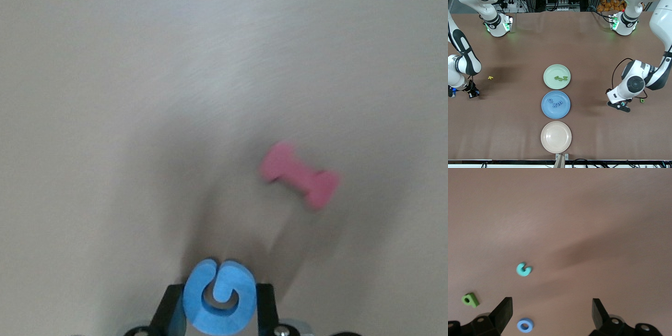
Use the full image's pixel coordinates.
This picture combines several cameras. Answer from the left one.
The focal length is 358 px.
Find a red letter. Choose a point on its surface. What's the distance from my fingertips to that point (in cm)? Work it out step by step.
Where the fingertips would meet: at (219, 302), depth ≈ 16.4 cm
Red letter: at (300, 175), depth ≈ 15.1 cm
Forward = object depth - fingertip depth = 15.1 - 16.4 = -1.3 cm
Right of the fingertips ≈ 3.5 cm
Down from the fingertips ≈ -5.8 cm
Straight-line distance = sqrt(forward^2 + right^2 + down^2) = sqrt((-1.3)^2 + 3.5^2 + (-5.8)^2) = 6.9 cm
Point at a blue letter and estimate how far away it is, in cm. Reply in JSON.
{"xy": [219, 298], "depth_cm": 14.6}
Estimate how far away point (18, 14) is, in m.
0.149
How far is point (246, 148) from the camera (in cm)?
15.3
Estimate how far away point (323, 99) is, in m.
0.151
